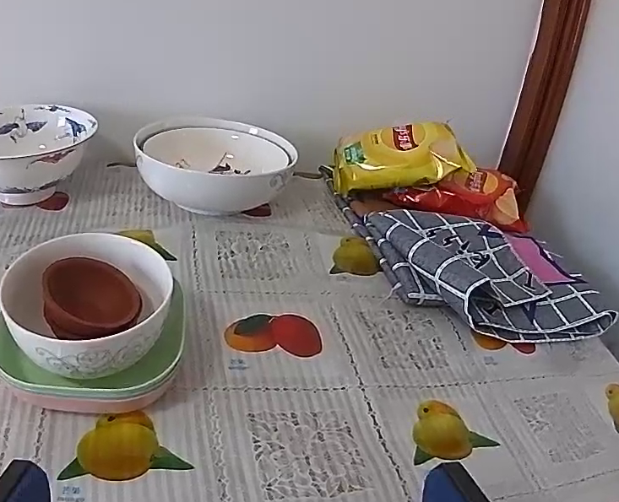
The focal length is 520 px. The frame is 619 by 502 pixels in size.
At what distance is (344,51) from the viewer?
2.334ft

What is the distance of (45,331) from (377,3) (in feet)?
2.039

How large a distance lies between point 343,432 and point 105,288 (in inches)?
8.01

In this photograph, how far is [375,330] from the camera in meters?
0.475

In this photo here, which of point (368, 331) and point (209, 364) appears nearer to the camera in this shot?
point (209, 364)

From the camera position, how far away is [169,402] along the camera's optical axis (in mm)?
349

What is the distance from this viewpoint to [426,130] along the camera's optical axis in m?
0.680

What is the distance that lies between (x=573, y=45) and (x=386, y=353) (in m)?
0.634

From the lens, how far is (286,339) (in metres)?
0.437

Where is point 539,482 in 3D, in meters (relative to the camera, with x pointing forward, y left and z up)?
(0.356, -0.190, -0.174)

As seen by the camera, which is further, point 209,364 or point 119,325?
point 209,364

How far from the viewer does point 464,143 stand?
846mm

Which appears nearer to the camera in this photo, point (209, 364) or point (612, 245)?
point (209, 364)

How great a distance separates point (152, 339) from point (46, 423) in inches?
3.80

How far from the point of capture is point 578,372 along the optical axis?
49.5 centimetres

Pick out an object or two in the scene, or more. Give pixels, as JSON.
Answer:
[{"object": "wide white bowl", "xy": [216, 167]}, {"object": "folded checked cloth", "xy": [482, 272]}, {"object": "blue-patterned bowl", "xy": [24, 150]}]

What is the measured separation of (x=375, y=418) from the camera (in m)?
0.383

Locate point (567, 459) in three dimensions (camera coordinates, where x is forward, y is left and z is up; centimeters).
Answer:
(38.3, -22.9, -16.8)
